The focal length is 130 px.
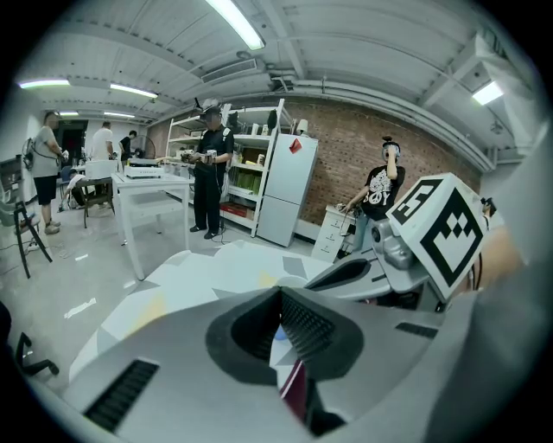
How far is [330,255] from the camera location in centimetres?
173.2

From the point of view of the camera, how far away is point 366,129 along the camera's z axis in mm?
1563

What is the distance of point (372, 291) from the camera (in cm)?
8.5

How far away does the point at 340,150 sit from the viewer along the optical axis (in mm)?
1815

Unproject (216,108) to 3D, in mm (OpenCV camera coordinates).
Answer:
(-727, -1366, 1188)

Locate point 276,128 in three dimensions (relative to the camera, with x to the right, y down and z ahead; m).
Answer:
(0.001, -1.212, 1.475)

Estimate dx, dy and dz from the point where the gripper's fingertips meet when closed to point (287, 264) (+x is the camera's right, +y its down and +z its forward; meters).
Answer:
(0.021, 0.064, 0.238)

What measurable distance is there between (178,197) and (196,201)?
1748 mm

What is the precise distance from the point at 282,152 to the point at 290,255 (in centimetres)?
152.9

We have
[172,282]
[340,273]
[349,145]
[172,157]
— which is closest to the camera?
[340,273]

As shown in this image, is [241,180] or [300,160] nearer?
[300,160]

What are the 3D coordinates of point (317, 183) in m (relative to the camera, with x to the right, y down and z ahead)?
(0.682, -0.637, 2.078)

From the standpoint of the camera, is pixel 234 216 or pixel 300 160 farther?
pixel 234 216

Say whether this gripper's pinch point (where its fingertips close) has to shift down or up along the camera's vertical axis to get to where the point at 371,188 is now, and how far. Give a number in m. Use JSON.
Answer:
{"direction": "up", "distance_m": 0.419}

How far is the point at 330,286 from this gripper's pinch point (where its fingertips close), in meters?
0.052

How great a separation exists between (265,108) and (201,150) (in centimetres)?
102.0

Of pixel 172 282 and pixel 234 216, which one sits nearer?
pixel 172 282

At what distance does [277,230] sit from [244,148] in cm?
176.7

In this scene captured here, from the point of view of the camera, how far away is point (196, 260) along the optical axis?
271 mm

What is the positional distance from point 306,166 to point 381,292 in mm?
1628

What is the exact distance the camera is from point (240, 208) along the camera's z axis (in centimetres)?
229.3

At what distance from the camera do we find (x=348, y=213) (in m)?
1.554

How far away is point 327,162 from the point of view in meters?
1.935

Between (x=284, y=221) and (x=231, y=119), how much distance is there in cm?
175.0

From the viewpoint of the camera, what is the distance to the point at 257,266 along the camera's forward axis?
1.038 ft

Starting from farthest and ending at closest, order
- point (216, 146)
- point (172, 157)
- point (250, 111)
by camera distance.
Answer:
1. point (172, 157)
2. point (250, 111)
3. point (216, 146)

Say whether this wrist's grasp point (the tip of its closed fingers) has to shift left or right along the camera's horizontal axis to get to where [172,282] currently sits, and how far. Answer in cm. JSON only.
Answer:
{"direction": "left", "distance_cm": 20.9}
